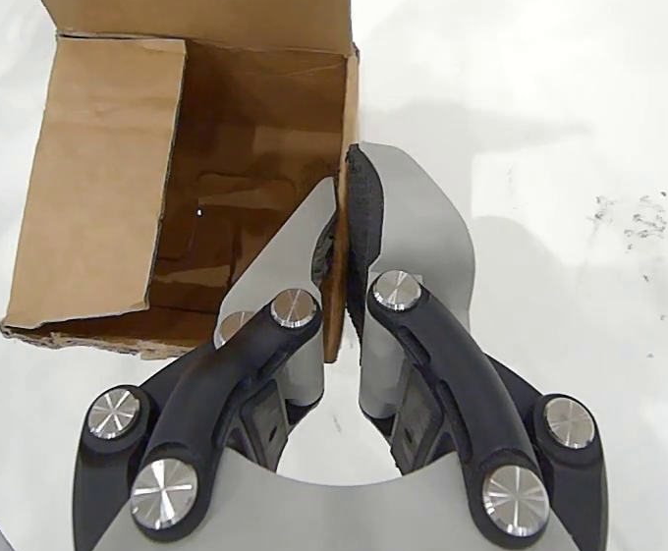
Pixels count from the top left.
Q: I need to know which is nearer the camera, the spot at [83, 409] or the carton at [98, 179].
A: carton at [98, 179]
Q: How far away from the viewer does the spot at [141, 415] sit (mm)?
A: 79
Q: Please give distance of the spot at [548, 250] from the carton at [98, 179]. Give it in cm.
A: 14.8
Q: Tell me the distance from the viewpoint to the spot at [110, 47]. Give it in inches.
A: 5.0
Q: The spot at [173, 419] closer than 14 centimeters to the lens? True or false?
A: true
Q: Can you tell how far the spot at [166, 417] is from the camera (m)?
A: 0.074
